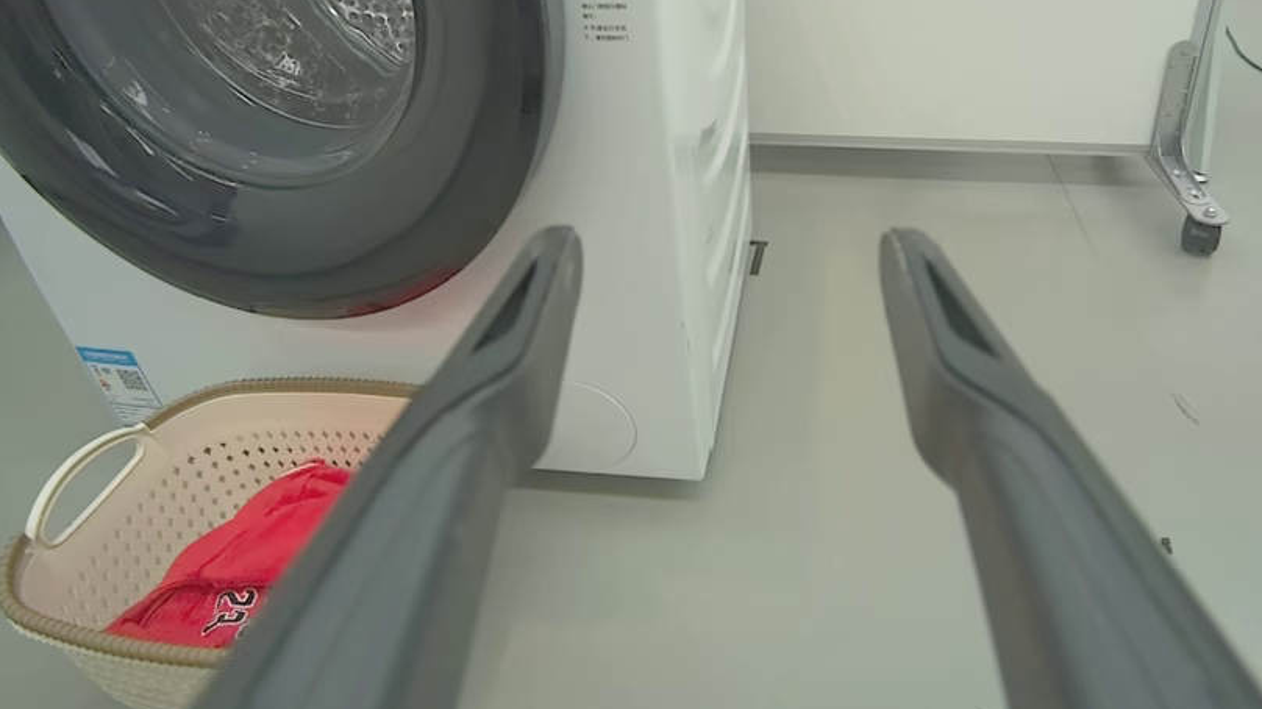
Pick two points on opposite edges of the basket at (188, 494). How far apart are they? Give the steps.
Actual span ~ 22.5 cm
Opposite edges: (72, 657), (271, 381)
Span in pixels = sqrt((271 - 72)**2 + (657 - 381)**2) = 340 px
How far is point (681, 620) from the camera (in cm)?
57.5
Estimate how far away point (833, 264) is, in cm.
97.7
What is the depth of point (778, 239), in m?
1.034
